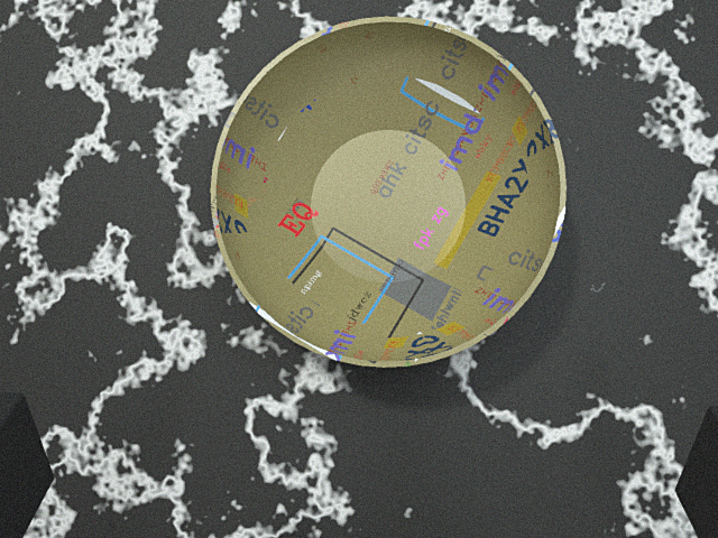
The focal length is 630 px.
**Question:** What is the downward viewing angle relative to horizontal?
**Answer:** 84 degrees

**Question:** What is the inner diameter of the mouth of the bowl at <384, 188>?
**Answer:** 9 cm

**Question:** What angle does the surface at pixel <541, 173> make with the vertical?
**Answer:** 31 degrees

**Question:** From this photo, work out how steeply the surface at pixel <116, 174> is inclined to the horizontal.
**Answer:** 0 degrees

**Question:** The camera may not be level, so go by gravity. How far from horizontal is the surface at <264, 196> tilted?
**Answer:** 46 degrees

